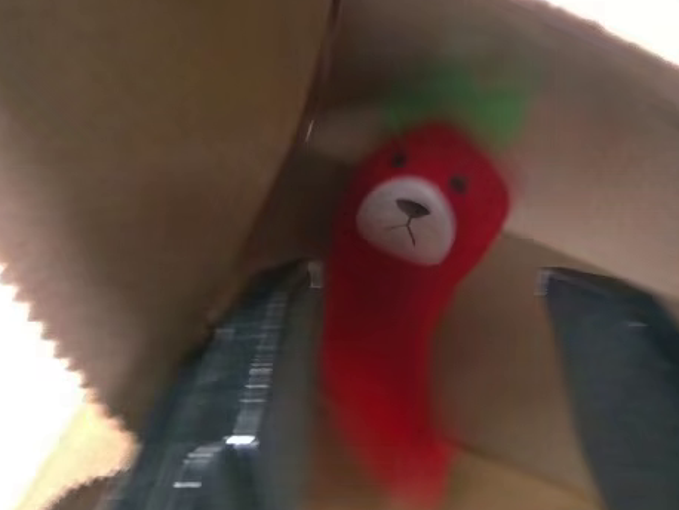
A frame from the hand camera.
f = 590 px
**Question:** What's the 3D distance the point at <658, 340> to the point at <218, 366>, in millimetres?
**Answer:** It's about 55 mm.

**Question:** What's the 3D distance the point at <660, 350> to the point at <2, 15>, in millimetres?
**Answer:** It's about 86 mm.

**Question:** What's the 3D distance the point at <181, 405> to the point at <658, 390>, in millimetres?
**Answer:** It's about 56 mm.

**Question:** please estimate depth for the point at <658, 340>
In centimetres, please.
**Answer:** Depth: 7.4 cm.

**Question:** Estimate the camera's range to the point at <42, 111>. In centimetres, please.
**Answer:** I'd say 6.8 cm.

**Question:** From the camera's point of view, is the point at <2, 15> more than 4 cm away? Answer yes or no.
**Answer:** Yes.

